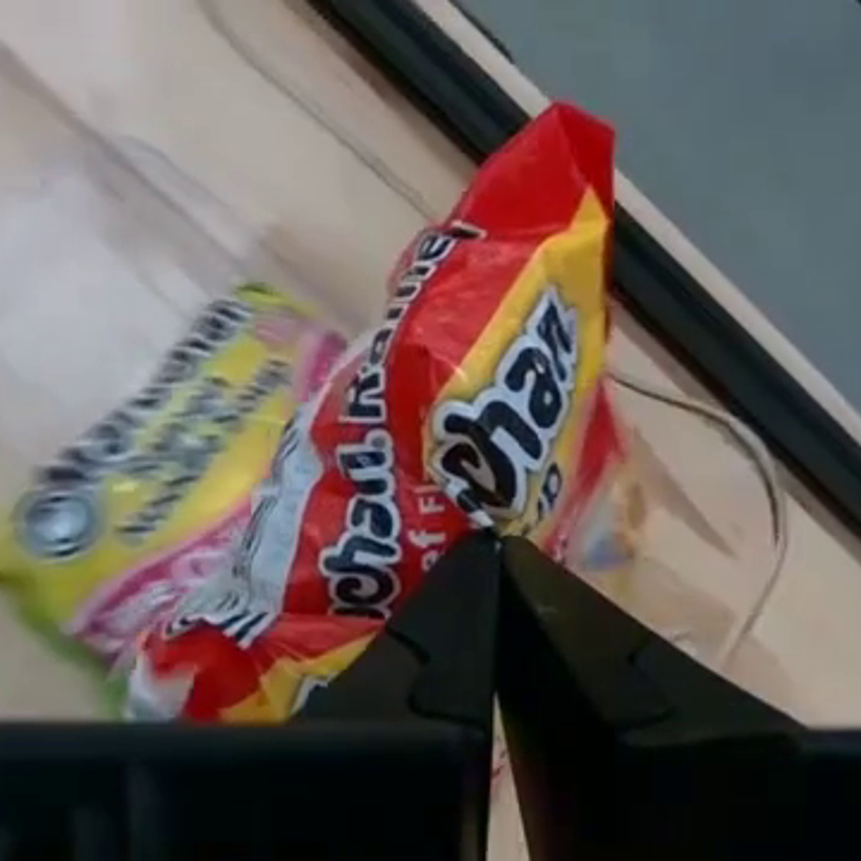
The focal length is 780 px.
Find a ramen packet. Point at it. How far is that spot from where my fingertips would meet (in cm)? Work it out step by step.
Where the fingertips would meet: at (500, 567), depth ≈ 10.9 cm
Ramen packet: at (118, 529), depth ≈ 21.9 cm
Forward = object depth − fingertip depth = 21.9 − 10.9 = 11.0 cm
Right of the fingertips ≈ -9.7 cm
Down from the fingertips ≈ 0.8 cm
Total distance = √(forward² + right² + down²) = √(11.0² + (-9.7)² + 0.8²) = 14.7 cm
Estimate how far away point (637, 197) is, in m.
0.318
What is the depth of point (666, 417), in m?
0.318
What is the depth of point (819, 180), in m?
1.440
